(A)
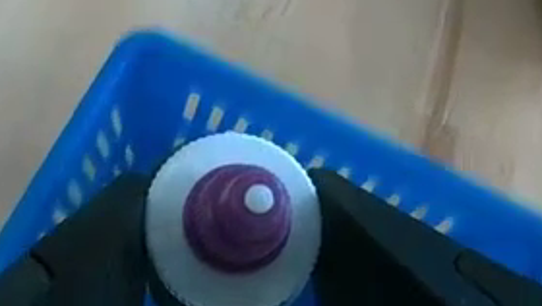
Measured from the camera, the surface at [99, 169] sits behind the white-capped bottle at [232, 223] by 2.5 inches.
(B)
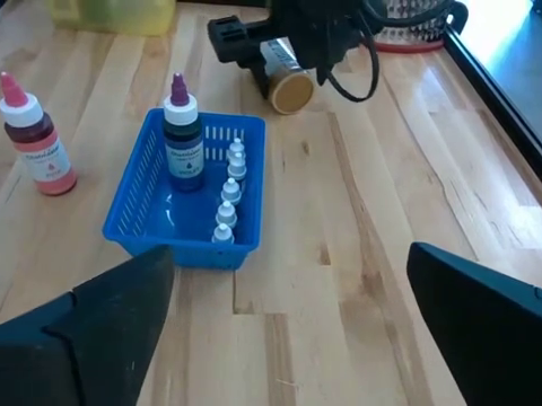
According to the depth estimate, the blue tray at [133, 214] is 12.0 inches from the camera.
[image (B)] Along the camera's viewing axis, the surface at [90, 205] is 13.6 inches out.
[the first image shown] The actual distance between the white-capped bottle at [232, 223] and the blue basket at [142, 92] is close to 3.0 inches.
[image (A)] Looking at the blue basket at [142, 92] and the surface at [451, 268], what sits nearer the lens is the surface at [451, 268].
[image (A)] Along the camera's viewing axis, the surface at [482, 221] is 6.2 inches out.
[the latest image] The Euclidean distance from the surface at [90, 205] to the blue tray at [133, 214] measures 2.8 inches.
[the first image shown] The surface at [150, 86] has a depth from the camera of 6.2 inches.
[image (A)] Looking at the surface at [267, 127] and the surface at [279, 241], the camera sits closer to the surface at [279, 241].
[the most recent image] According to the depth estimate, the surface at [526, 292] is 2.9 inches from the camera.
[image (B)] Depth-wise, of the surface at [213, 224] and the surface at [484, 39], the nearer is the surface at [213, 224].
